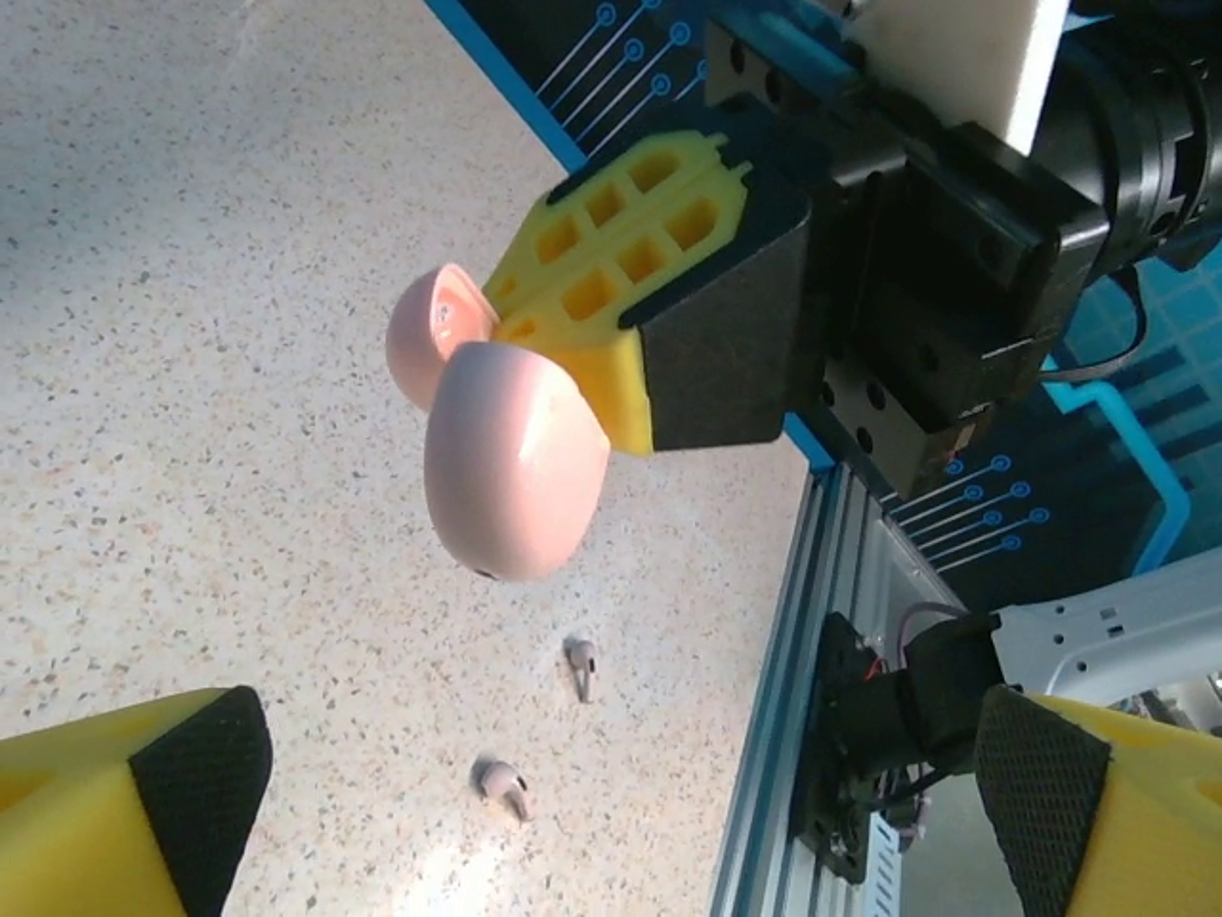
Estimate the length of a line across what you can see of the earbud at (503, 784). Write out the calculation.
True size ≈ 2.6 cm
Endpoints: (483, 772), (528, 801)
Size in the image = √((528 - 483)² + (801 - 772)²) = 54 px
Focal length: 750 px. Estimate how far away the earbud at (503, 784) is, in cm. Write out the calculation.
Depth = focal length · true size / size in the image = 750 · 2.6 / 54 = 36.1 cm
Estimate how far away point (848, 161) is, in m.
0.129
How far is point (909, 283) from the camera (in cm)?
14.1
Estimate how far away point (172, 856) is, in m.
0.076
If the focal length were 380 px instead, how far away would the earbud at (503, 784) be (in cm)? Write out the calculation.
Depth = focal length · true size / size in the image = 380 · 2.6 / 54 = 18.3 cm
